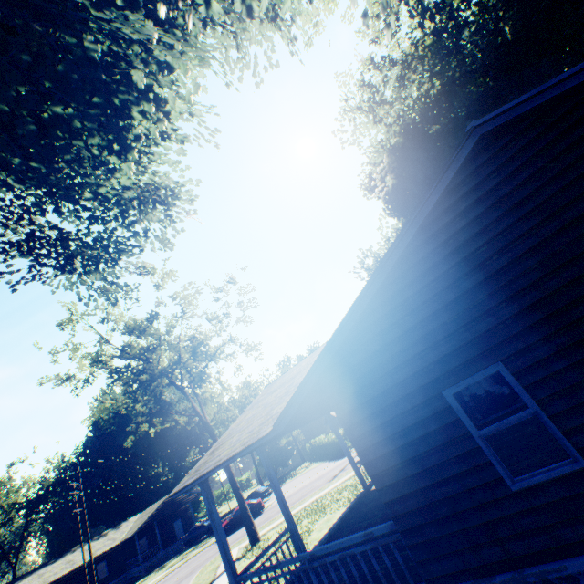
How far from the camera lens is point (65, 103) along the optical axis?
13758 mm

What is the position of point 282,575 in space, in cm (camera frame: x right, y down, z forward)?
(-21, 631, 651)

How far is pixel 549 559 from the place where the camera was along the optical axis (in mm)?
4082

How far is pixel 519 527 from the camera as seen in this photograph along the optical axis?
4.29 metres

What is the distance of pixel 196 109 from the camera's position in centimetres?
1861

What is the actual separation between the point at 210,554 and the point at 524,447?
27.6 m

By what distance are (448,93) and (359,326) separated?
19422mm

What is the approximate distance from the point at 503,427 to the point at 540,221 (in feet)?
10.7

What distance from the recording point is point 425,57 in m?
9.77

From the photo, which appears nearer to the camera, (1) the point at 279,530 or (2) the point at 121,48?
(2) the point at 121,48

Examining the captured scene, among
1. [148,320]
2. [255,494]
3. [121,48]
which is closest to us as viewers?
[121,48]

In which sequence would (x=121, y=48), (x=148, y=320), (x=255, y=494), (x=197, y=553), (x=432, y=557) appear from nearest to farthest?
(x=432, y=557) → (x=121, y=48) → (x=148, y=320) → (x=197, y=553) → (x=255, y=494)

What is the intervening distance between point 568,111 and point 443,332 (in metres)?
3.85

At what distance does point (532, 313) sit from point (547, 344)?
48 centimetres

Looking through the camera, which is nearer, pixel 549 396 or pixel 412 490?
pixel 549 396

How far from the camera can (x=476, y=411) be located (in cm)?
1295

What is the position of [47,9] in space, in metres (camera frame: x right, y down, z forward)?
(-6.48, -7.50, 7.75)

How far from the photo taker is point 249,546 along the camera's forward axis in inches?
779

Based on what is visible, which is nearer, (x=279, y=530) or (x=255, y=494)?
(x=279, y=530)

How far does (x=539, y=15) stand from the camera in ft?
43.4

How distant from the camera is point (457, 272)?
16.7 ft

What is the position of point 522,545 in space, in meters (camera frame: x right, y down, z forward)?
(3.36, 3.69, 4.26)

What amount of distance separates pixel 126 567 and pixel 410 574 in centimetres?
4963
